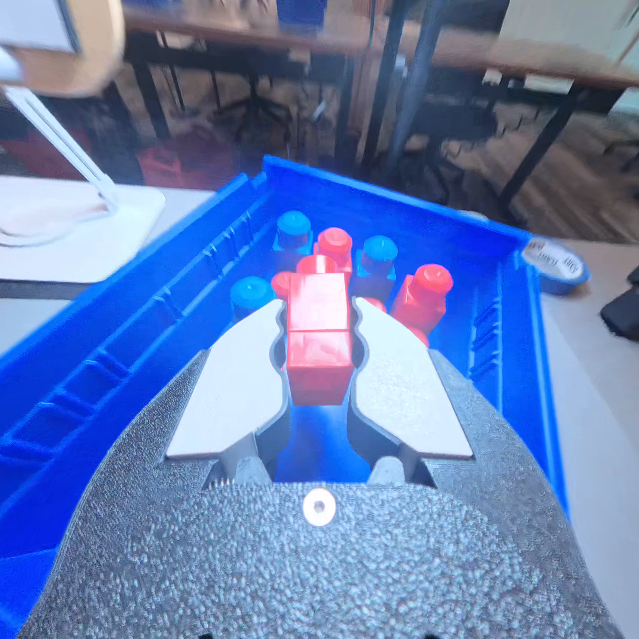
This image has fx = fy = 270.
the point at (x=234, y=67) camera range (mm) ... 1110
the point at (x=98, y=205) depth (from camera) (mm) ... 317
farther one between the point at (x=19, y=141) and the point at (x=474, y=60) ... point at (x=19, y=141)
nearer the camera, the point at (x=166, y=398) or the point at (x=487, y=595) ... point at (x=487, y=595)
d(the point at (x=166, y=398), the point at (x=490, y=205)) (mm) ... 2336
the point at (x=19, y=141) to the point at (x=474, y=60) straight line (mm) ... 2132
depth of the point at (x=490, y=205) (mm) ... 1876
